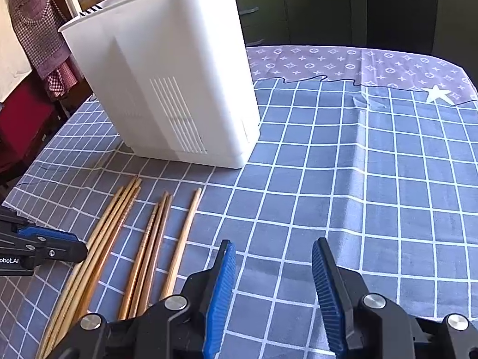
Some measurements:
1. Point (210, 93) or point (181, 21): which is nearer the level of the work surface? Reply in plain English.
The one that's lower is point (210, 93).
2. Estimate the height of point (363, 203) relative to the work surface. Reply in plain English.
Relative to the work surface, the height of point (363, 203) is 0.0cm.
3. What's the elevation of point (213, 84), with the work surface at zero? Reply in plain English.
Relative to the work surface, the height of point (213, 84) is 8.7cm.
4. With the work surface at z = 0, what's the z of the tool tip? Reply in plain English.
To bring its tips level with the work surface, the hand must descend 5.4cm.
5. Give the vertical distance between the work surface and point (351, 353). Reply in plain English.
Relative to the work surface, the height of point (351, 353) is 9.3cm.
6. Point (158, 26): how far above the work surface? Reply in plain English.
Measured up from the work surface, point (158, 26) is at 13.5cm.
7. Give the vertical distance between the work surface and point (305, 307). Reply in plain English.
Point (305, 307) is 0.0cm above the work surface.
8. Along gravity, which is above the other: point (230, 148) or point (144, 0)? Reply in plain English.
The one that's higher is point (144, 0).
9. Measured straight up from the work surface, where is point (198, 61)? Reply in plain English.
Measured up from the work surface, point (198, 61) is at 10.6cm.
